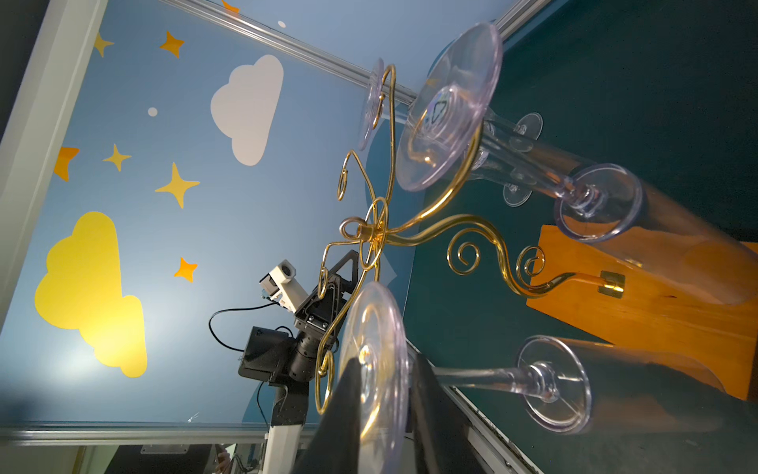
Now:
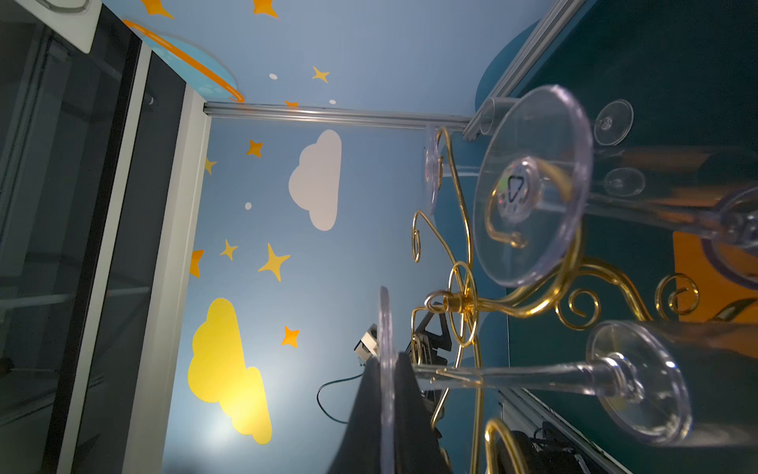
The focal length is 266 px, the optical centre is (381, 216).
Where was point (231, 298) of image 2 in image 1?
[112, 215]
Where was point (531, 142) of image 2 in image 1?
[459, 72]
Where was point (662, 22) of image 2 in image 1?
[577, 57]
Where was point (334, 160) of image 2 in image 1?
[271, 91]
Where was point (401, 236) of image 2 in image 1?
[328, 191]
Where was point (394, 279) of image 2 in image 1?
[314, 231]
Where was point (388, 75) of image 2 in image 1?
[348, 17]
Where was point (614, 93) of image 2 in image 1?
[532, 106]
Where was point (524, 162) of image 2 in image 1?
[450, 89]
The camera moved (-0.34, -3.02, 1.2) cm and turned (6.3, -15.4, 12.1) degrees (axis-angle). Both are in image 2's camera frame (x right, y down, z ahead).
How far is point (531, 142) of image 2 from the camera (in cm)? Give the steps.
In image 1: (459, 72)
Lens distortion: small, but non-square pixels can throw off triangulation
Depth by eye ~ 10.0 cm
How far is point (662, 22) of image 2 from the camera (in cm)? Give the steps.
In image 1: (577, 57)
Lens distortion: small, but non-square pixels can throw off triangulation
Depth by eye ~ 36.1 cm
